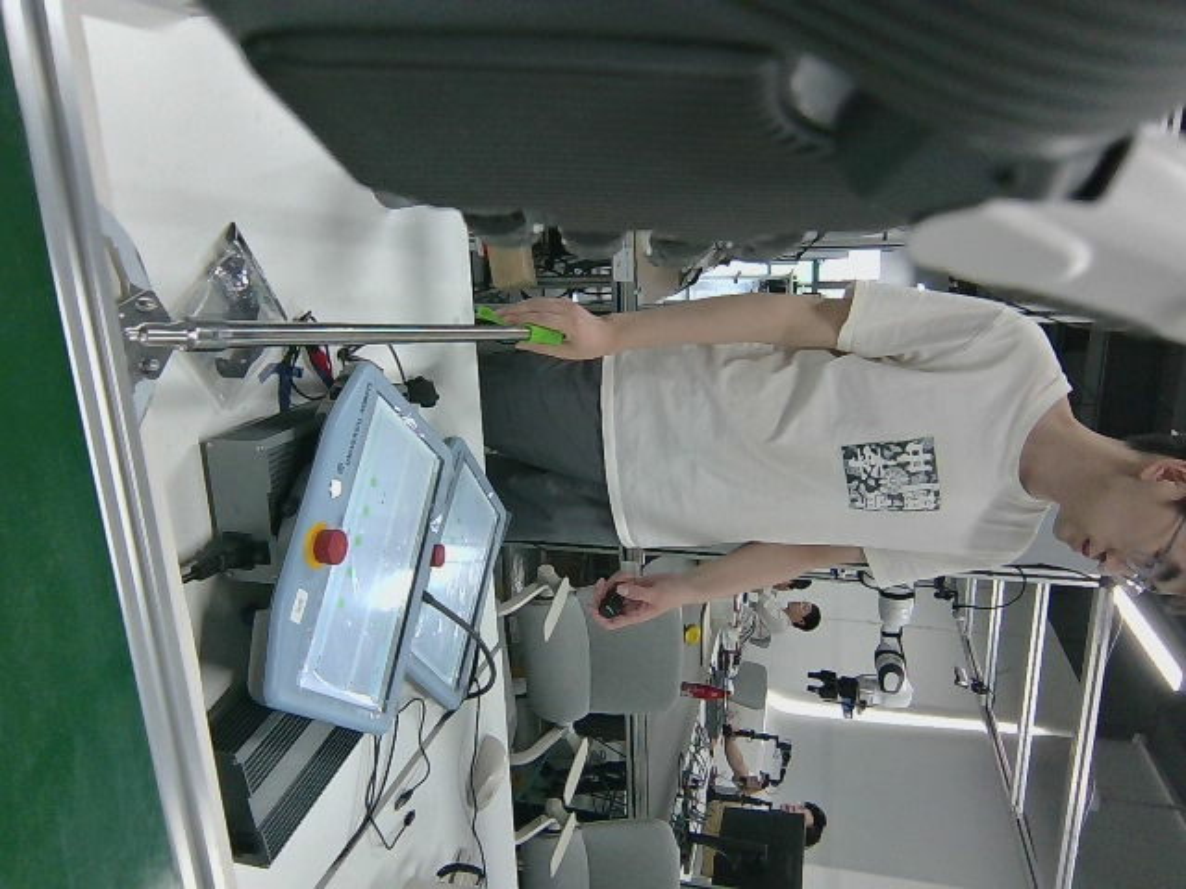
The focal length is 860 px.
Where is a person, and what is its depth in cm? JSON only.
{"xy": [742, 426], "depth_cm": 113.4}
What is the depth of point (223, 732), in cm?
69.1
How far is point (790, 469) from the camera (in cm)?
112.8
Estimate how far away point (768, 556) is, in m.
1.24
